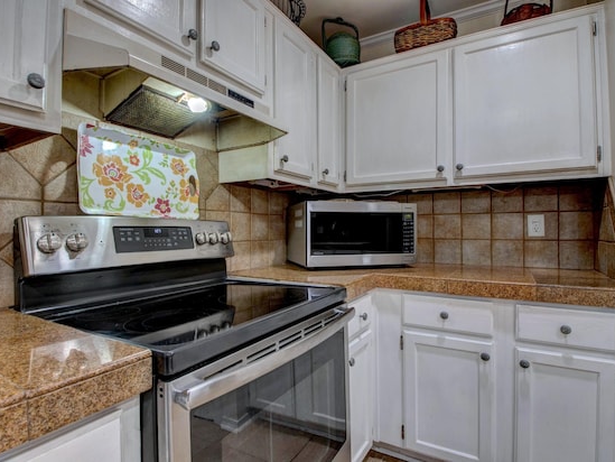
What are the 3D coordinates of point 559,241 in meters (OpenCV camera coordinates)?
(1.26, 0.05, 1.75)

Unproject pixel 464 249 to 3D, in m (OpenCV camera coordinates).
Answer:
(0.88, 0.10, 1.96)

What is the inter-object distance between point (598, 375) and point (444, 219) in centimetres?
101

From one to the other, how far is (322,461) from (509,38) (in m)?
1.88

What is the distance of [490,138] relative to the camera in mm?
1649

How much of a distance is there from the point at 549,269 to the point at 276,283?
4.49 ft

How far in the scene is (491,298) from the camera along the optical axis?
1.35 m

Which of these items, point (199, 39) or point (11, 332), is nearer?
point (11, 332)

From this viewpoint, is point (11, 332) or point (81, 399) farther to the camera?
point (11, 332)

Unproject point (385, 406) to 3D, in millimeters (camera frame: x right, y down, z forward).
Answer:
(349, 778, 1559)

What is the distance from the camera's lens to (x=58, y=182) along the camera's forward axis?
106cm

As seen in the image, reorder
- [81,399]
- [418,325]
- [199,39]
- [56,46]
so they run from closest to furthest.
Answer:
[81,399], [56,46], [199,39], [418,325]

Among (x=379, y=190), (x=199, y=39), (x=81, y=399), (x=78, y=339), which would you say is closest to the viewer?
(x=81, y=399)

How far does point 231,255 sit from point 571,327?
1295 millimetres

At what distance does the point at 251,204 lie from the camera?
70.9 inches

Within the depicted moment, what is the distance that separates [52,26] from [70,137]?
15.8 inches

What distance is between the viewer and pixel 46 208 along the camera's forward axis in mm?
1032

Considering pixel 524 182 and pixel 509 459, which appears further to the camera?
pixel 524 182

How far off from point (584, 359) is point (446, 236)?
0.91 metres

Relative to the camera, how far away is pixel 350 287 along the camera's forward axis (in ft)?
4.31

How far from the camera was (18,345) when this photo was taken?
2.03 ft

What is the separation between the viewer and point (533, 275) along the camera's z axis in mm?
1518

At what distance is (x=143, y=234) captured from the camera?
1.17 metres
